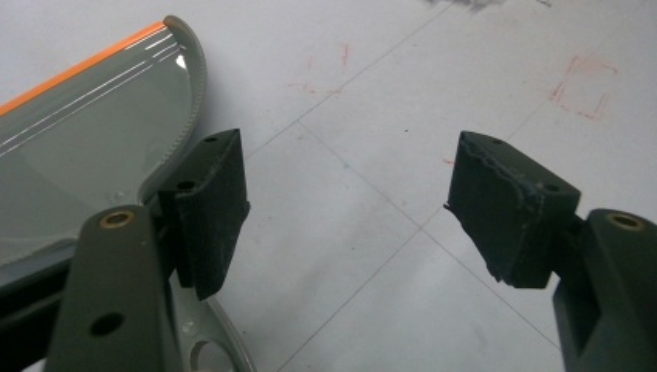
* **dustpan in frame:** true
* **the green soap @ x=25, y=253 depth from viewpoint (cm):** not in this picture
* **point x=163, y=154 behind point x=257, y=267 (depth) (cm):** 3.4
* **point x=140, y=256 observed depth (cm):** 6.5
